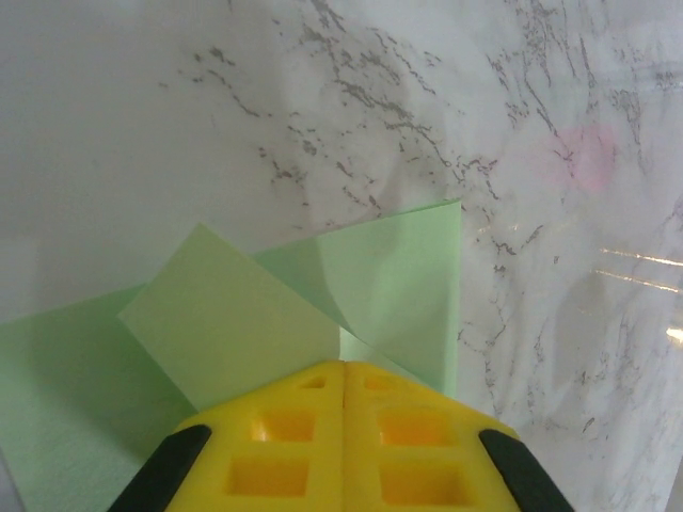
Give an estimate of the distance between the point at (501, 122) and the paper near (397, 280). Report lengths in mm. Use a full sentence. The direct distance between the point at (501, 122) and the paper near (397, 280) works out to 54 millimeters.
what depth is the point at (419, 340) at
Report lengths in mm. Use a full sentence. The distance from the camera to the point at (419, 340) is 109 millimeters.
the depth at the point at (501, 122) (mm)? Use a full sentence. Measured from the camera, the point at (501, 122) is 113 millimeters away.
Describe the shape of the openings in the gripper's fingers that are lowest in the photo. They are roughly rectangular.
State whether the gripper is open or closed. Closed, fingertips together
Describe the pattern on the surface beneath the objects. The pale surface has dark, broken, marble-like veins running across it.
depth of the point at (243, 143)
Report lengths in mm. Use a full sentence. From the viewpoint of this photo, the point at (243, 143) is 68 millimeters away.
